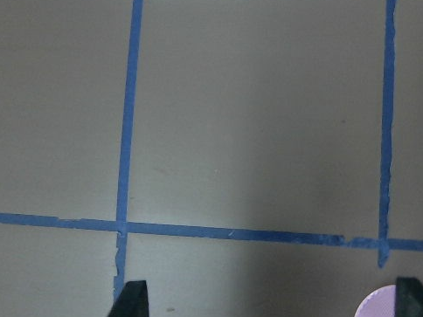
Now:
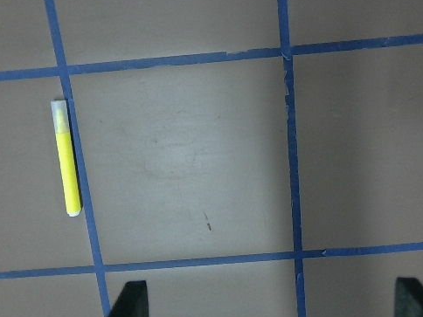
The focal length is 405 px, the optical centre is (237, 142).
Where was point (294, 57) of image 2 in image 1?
[130, 235]
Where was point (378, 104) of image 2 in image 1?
[218, 305]
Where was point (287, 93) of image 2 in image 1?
[115, 273]
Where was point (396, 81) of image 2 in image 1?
[240, 281]
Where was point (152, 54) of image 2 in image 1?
out of view
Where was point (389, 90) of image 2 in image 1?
[231, 290]
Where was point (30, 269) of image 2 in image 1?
out of view
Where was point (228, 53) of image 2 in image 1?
[60, 219]
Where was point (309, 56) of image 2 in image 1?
[146, 236]
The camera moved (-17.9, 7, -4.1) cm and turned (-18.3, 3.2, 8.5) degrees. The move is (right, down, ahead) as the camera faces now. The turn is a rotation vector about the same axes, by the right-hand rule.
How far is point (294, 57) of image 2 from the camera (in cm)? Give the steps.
Same point in image 1: (130, 235)
Lens distortion: small
Corrected for the turn = (130, 235) rotated by (18.3, -3.2, -8.5) degrees = (114, 121)
Disparity in x = 114 - 294 = -180 px
Pixels from centre = 114 - 237 = -123 px
Depth = (focal length * move right - pixels from centre * move ahead) / disparity = (405 * (-17.9) - (-123) * (-4.1)) / (-180) = (-7249.5 - 504.3) / (-180) = -7753.8 / (-180) = 43.1 cm
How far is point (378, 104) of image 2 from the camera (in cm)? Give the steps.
Same point in image 1: (218, 305)
Lens distortion: small
Corrected for the turn = (218, 305) rotated by (18.3, -3.2, -8.5) degrees = (211, 171)
Disparity in x = 211 - 378 = -167 px
Pixels from centre = 211 - 237 = -26 px
Depth = (focal length * move right - pixels from centre * move ahead) / disparity = (405 * (-17.9) - (-26) * (-4.1)) / (-167) = (-7249.5 - 106.6) / (-167) = -7356.1 / (-167) = 44.0 cm
